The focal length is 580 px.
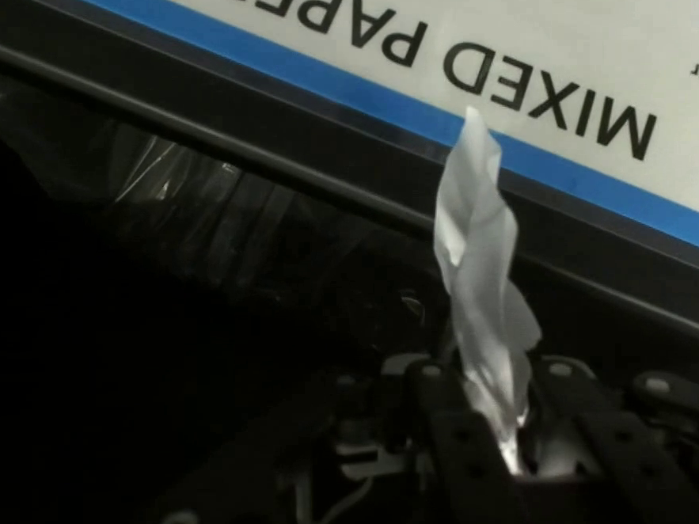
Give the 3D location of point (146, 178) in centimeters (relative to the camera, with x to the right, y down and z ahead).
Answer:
(-15.2, -6.3, 44.0)

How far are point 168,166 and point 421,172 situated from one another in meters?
0.328

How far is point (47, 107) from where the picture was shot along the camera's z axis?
0.309 metres

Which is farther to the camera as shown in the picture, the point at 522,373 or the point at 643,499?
the point at 522,373

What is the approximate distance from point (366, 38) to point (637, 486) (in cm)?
14.7

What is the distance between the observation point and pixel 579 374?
4.94 inches

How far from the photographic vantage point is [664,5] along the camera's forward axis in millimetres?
198

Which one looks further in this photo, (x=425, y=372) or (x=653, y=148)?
(x=653, y=148)

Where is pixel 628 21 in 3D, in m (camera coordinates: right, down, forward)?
(0.094, -0.081, 0.194)

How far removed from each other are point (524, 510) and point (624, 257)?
0.118 metres

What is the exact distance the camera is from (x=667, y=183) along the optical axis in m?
0.180

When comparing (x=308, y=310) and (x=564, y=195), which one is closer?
(x=564, y=195)

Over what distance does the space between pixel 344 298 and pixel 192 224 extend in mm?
154

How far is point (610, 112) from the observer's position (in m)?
0.184

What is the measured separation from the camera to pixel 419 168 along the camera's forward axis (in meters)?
0.173

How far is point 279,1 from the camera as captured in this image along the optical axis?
18.2 centimetres

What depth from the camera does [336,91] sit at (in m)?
0.177

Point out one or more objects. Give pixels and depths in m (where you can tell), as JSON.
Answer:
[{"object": "clear liner", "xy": [188, 183]}, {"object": "paper", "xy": [480, 254], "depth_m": 0.147}]
